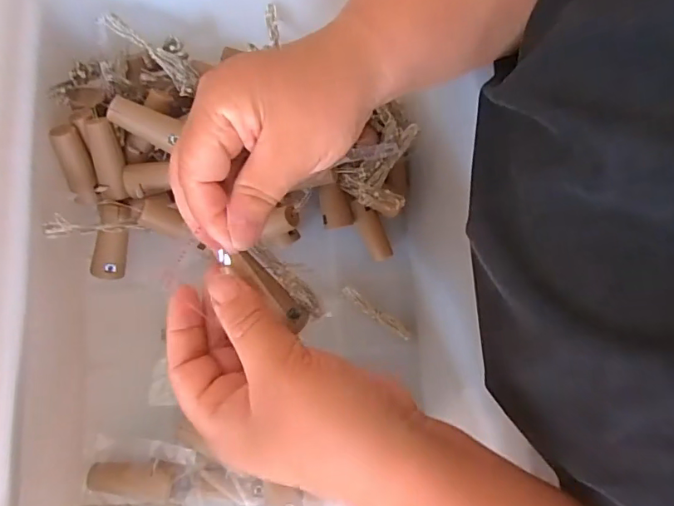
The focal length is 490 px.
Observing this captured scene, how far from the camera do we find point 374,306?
0.363m

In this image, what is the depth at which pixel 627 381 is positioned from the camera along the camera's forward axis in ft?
0.557

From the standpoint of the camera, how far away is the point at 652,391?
0.164 m

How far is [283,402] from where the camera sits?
7.70 inches

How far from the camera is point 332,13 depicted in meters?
0.329

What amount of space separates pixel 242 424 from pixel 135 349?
0.171 metres

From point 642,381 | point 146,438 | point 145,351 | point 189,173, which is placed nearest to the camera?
point 642,381

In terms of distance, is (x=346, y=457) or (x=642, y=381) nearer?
(x=642, y=381)

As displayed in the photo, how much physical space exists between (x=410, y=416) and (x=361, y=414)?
0.029 meters

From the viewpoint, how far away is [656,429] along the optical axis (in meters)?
0.165

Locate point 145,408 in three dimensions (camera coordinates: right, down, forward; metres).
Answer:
(-0.133, 0.107, 0.333)

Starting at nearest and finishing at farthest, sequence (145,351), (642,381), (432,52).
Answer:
(642,381) → (432,52) → (145,351)

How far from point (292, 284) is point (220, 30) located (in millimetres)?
193

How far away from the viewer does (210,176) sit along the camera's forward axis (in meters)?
0.217

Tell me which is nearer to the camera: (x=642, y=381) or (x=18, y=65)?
(x=642, y=381)

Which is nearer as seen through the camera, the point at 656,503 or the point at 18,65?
the point at 656,503

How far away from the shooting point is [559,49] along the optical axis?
0.663ft

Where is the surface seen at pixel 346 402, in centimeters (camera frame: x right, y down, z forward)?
(0.4, 5.9, 19.6)

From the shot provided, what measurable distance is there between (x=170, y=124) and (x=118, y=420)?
0.652ft

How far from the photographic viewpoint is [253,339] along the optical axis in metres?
0.204

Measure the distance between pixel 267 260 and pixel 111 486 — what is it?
180mm

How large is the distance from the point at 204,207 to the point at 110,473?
19.3 cm

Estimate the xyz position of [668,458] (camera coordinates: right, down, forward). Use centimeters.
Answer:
(10.6, 6.6, 16.3)
